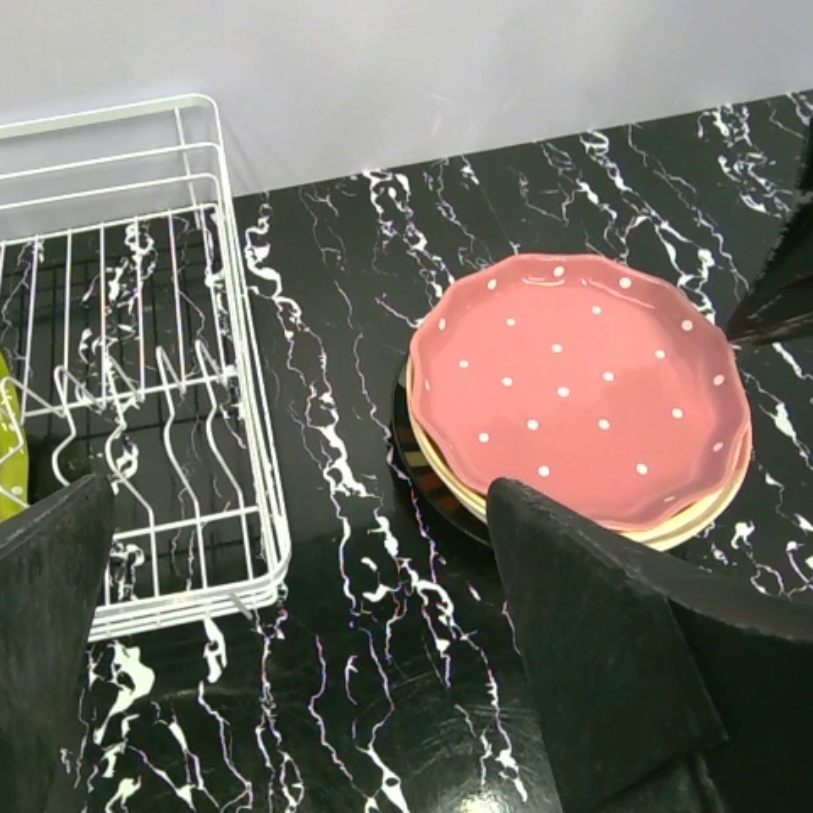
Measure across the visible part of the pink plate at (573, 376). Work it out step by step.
Real size ≈ 20.1 cm
Edges: (411, 342), (748, 428)
Size in the image = √((748 − 411)² + (428 − 342)²) = 348 px
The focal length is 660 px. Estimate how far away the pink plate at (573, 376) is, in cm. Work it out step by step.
Distance = focal length × real size / size in the image = 660 × 20.1 / 348 = 38.1 cm
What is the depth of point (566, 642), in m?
0.106
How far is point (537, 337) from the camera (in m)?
0.429
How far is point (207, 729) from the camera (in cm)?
38.6
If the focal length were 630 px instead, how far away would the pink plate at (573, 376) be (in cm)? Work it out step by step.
Distance = focal length × real size / size in the image = 630 × 20.1 / 348 = 36.4 cm
